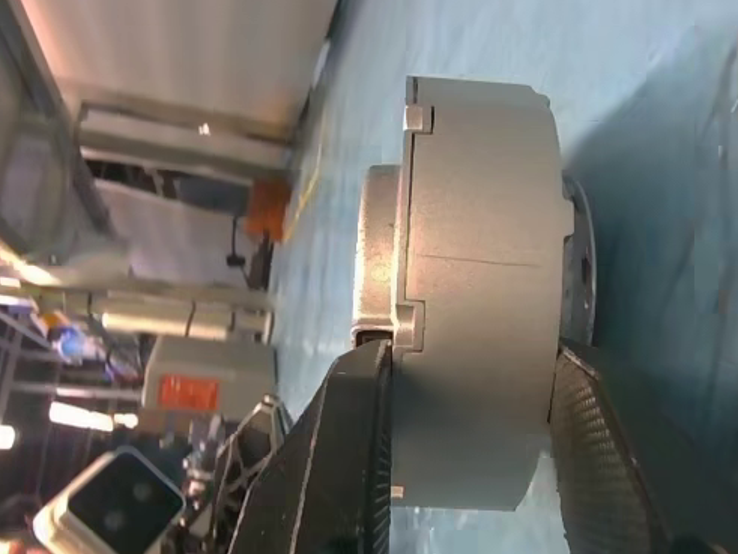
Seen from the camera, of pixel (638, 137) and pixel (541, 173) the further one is pixel (638, 137).
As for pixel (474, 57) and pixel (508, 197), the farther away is pixel (474, 57).
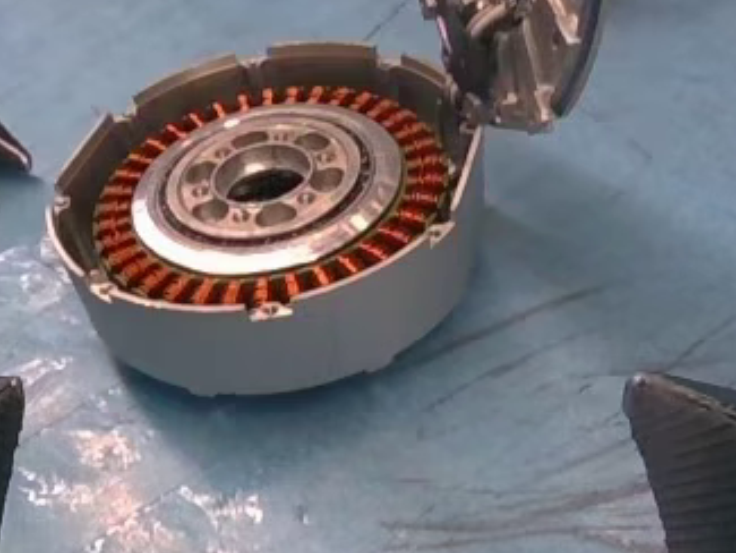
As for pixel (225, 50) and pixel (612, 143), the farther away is pixel (225, 50).
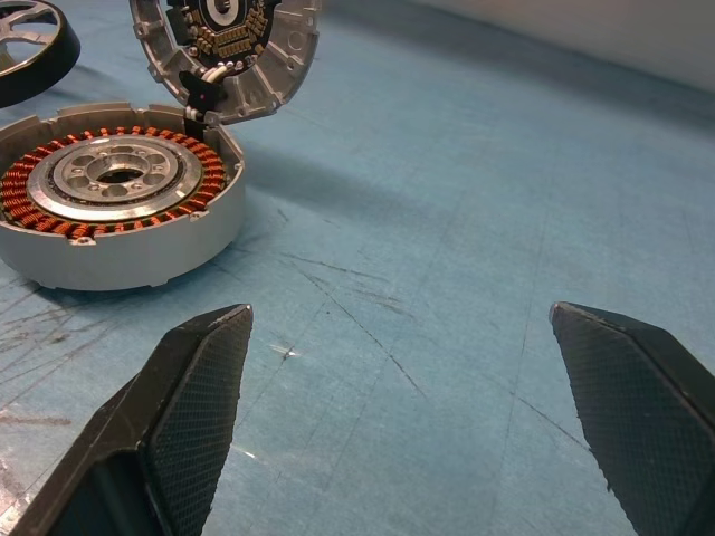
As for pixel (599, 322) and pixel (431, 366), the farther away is pixel (431, 366).
